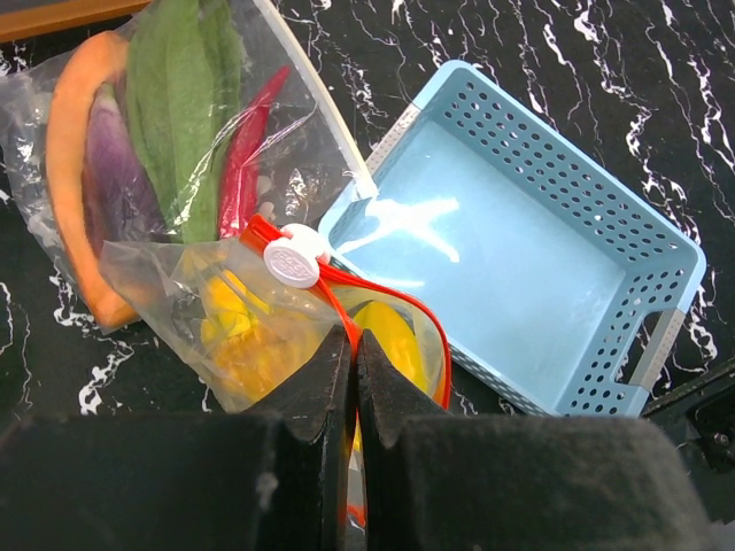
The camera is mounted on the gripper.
> For this image, is the point at (554, 66) less than 21 centimetres away from the camera? (Y/N)
N
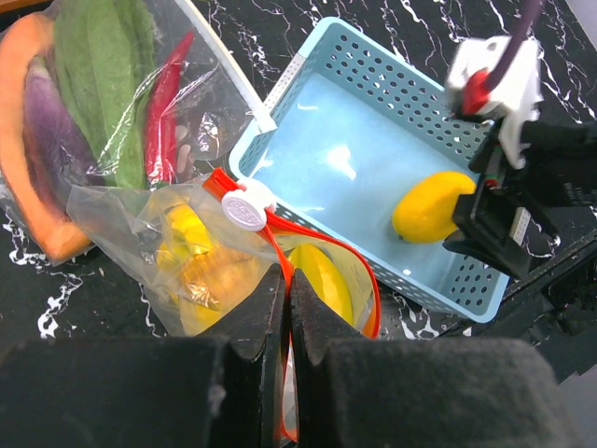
> For this image, is the point at (483, 195) less than 10 centimetres away from the camera? (Y/N)
N
